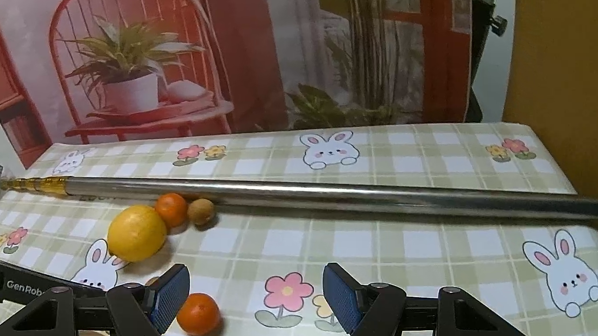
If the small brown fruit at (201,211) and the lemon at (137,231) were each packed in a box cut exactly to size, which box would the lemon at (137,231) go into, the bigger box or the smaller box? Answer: The bigger box.
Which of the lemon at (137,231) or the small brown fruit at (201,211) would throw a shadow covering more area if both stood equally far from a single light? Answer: The lemon.
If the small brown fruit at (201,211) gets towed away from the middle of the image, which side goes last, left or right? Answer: Right.
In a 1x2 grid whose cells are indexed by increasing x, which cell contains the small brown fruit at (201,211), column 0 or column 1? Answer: Column 0.
